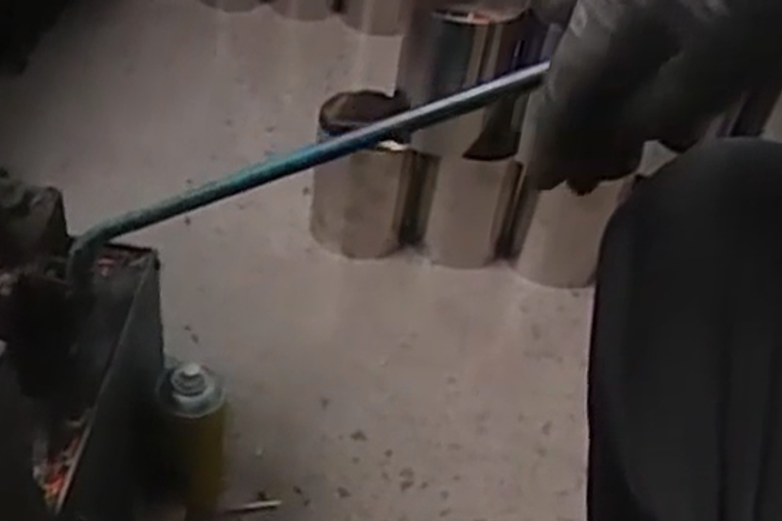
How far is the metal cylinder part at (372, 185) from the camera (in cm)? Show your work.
Edges: (376, 89), (358, 260)
Real size ≈ 21.2 cm
Size in the image = √((376 − 358)² + (260 − 89)²) = 172 px
Focal length ≈ 1020 px
Distance = focal length × real size / size in the image = 1020 × 21.2 / 172 = 125.7 cm
